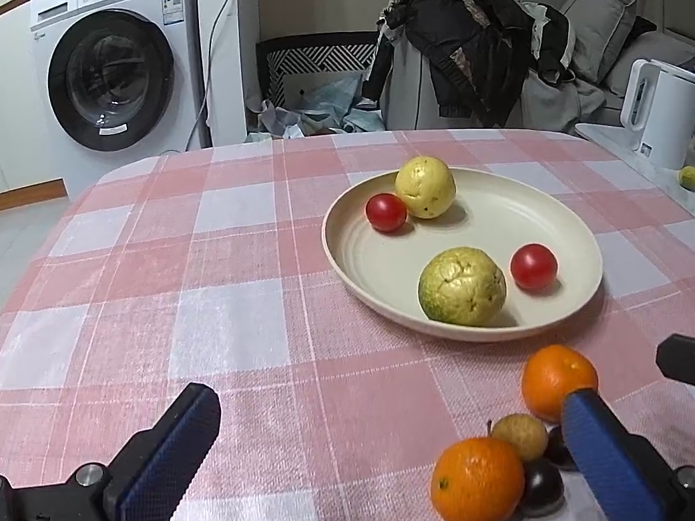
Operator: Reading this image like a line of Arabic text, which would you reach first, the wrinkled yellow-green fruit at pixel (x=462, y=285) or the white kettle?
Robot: the white kettle
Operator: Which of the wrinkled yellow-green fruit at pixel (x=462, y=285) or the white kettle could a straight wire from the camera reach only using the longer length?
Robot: the white kettle
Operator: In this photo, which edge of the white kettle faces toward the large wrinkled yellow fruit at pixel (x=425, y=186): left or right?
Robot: left
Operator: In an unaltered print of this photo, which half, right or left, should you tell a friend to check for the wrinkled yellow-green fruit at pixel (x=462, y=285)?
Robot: right
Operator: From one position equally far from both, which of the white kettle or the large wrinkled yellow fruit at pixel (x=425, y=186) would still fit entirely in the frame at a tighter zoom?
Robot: the large wrinkled yellow fruit
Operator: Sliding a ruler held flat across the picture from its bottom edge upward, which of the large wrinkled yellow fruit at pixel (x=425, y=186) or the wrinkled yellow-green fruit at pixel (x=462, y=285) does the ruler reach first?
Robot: the wrinkled yellow-green fruit
